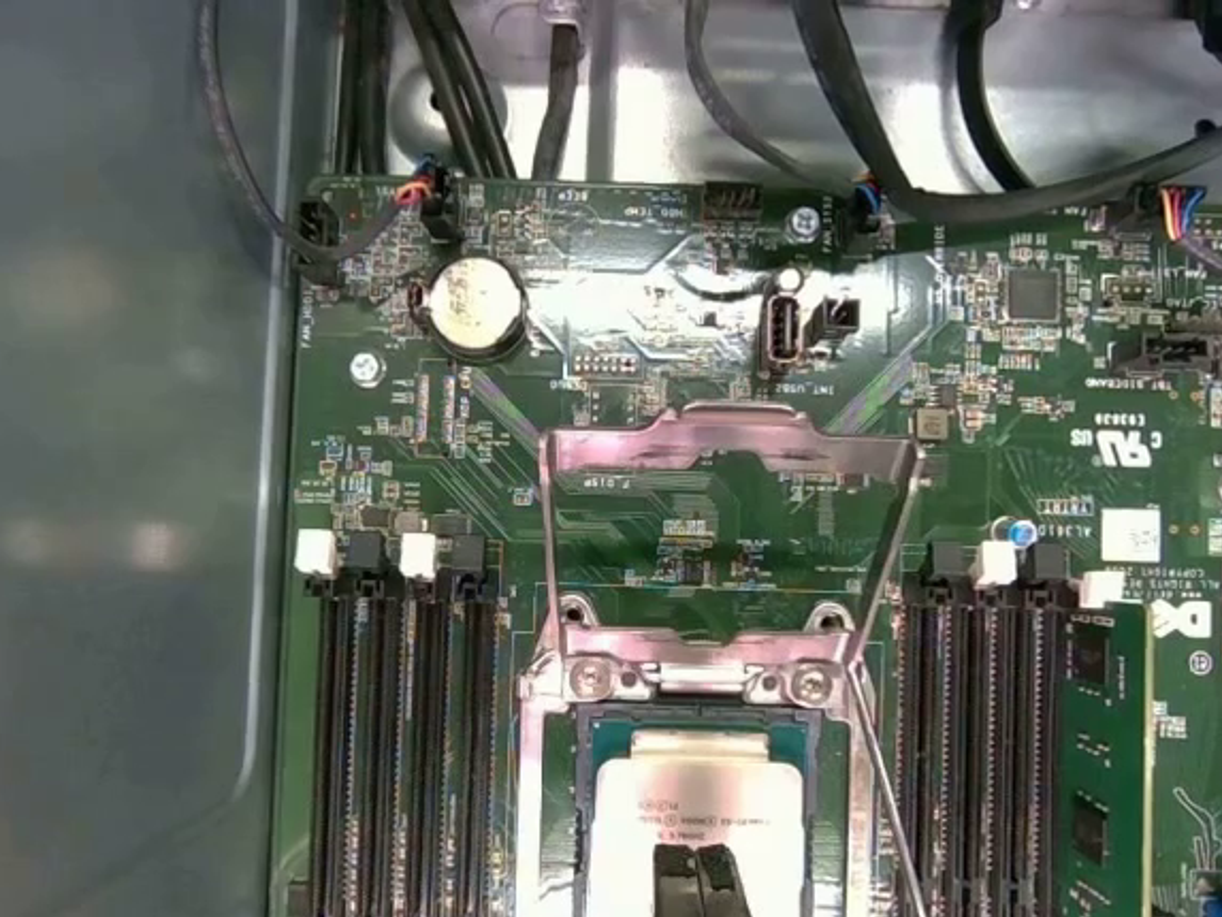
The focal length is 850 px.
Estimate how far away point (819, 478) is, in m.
0.184
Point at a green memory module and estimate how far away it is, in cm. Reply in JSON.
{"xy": [1103, 811], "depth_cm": 16.0}
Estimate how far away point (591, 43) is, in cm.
20.3
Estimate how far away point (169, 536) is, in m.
0.144
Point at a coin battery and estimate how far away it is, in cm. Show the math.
Position in the image: (476, 306)
Edges: (475, 256), (475, 361)
Apparent size = 361 - 256 = 105 px
Physical size ≈ 2.3 cm
Depth = focal length · physical size / apparent size = 850 · 2.3 / 105 = 18.6 cm
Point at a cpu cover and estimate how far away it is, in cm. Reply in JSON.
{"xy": [713, 423], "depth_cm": 12.5}
